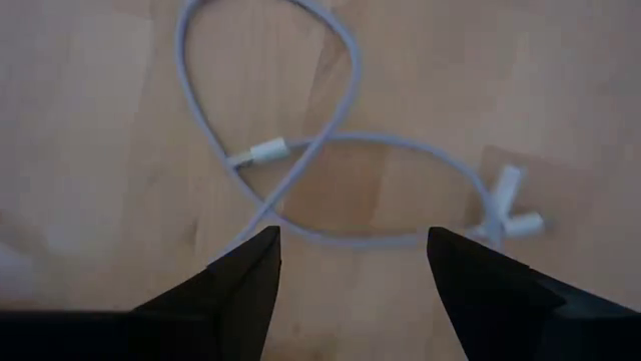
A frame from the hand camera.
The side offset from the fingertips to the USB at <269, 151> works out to 0.036 m to the left.
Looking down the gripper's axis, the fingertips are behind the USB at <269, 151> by 0.058 m.
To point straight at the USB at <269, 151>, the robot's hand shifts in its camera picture up.
